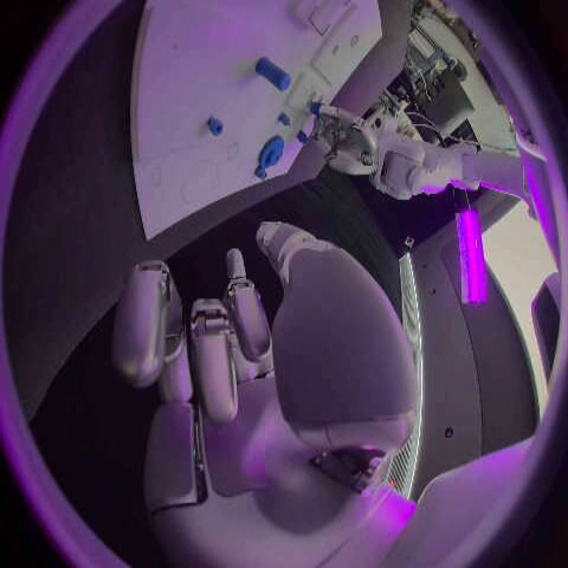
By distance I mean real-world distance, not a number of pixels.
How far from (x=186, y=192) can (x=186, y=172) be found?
3.1 centimetres

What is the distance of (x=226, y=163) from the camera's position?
21.1 centimetres

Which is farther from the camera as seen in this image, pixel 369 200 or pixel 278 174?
pixel 369 200

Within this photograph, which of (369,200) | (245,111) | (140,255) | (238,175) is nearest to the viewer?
(245,111)

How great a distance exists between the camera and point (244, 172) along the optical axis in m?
0.266

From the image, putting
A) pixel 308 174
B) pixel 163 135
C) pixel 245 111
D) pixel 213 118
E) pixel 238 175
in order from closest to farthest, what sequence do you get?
pixel 163 135
pixel 213 118
pixel 245 111
pixel 238 175
pixel 308 174

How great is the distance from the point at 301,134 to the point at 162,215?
0.992 feet

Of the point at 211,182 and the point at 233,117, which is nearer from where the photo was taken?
the point at 233,117

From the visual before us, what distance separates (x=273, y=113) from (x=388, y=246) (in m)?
2.988

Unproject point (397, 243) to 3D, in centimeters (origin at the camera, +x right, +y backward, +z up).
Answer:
(219.7, -248.5, 60.2)

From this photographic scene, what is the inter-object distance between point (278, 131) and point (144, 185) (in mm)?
232

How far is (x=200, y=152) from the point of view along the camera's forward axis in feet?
0.502

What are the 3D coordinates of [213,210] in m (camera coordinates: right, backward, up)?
(-0.131, -0.295, 0.118)

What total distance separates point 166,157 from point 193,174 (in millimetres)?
55

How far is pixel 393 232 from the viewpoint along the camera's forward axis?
8.056 ft

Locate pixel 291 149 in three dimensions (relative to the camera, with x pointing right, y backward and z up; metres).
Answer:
(0.031, -0.337, 0.259)

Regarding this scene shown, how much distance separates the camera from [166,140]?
10.2 centimetres

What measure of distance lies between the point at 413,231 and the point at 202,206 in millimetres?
3454

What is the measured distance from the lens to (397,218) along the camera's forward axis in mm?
2369

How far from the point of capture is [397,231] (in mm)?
2430

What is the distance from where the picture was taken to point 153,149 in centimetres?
9.7

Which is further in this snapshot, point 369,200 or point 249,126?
point 369,200

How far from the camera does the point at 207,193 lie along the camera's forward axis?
0.227 meters
